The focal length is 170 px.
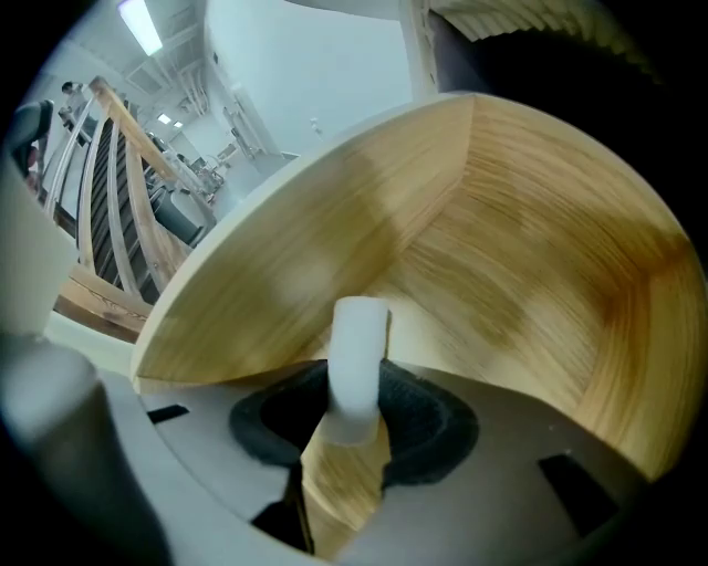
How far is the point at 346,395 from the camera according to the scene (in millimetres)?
88

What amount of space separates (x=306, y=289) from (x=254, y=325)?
32 mm

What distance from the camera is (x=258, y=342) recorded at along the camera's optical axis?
0.265 ft

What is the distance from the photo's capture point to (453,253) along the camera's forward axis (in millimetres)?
126

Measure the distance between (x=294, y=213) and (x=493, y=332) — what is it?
13.9 centimetres

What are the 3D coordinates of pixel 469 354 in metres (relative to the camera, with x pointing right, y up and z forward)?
(0.079, -0.050, 0.095)

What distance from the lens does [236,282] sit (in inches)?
2.11

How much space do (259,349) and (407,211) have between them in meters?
0.128

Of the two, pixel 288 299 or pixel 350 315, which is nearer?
pixel 288 299

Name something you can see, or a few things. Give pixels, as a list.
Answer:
- drawer (520, 255)

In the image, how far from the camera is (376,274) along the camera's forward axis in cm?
13.2

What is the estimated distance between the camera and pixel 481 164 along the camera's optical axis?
0.108 meters

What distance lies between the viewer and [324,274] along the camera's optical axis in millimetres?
87

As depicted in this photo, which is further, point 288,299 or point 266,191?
point 288,299

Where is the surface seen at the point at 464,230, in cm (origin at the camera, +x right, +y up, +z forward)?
(10.0, 4.6, 13.1)

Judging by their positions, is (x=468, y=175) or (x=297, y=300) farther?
(x=468, y=175)

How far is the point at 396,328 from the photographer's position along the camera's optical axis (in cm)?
11.6

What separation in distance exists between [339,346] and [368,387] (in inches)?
1.20
